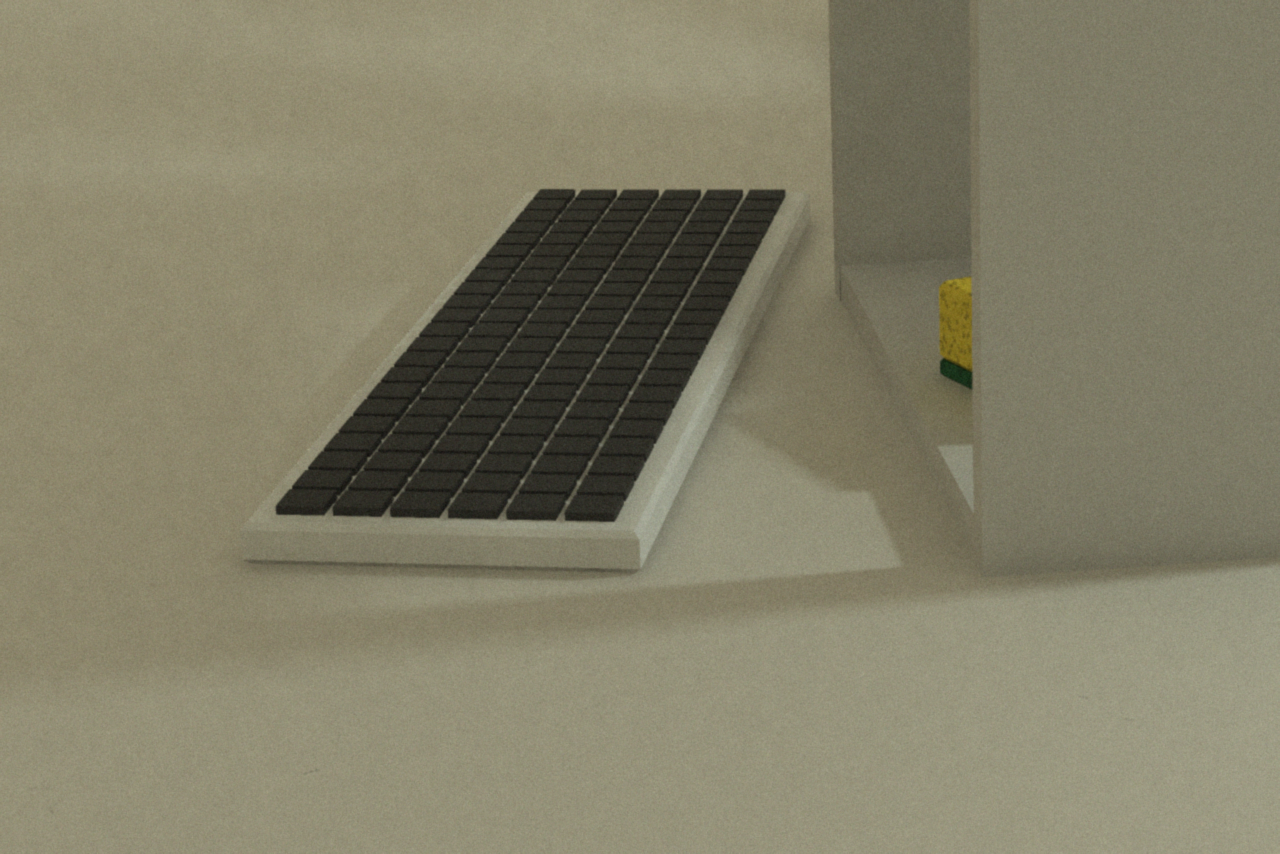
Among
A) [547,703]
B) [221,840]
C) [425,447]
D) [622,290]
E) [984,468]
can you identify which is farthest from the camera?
[622,290]

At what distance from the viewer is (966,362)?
1.063 meters

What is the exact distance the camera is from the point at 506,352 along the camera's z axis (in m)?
1.127

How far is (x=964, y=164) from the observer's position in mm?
1217

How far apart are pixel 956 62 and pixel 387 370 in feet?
0.871

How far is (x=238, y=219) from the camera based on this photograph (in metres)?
1.401

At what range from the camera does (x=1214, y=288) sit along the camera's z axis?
911mm

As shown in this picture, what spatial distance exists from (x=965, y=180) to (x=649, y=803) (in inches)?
19.19

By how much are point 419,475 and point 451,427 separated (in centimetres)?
4.9

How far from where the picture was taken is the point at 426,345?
44.75 inches

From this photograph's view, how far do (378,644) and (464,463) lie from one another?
116 mm

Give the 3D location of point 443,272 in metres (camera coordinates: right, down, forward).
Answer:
(-0.084, -0.066, 1.298)

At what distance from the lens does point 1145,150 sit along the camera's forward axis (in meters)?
0.896

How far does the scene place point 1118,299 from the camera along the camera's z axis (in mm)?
910

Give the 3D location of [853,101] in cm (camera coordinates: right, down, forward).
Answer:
(8.5, -13.0, 120.5)

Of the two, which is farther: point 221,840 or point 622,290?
point 622,290

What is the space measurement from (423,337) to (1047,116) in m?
0.331

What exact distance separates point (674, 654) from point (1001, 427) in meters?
0.124

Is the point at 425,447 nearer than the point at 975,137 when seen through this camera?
No

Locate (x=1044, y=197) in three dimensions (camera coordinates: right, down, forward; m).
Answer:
(0.120, -0.068, 0.898)

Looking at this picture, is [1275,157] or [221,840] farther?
[1275,157]

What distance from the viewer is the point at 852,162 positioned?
121.3cm

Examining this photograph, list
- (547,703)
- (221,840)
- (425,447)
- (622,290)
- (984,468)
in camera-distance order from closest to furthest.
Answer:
(221,840), (547,703), (984,468), (425,447), (622,290)
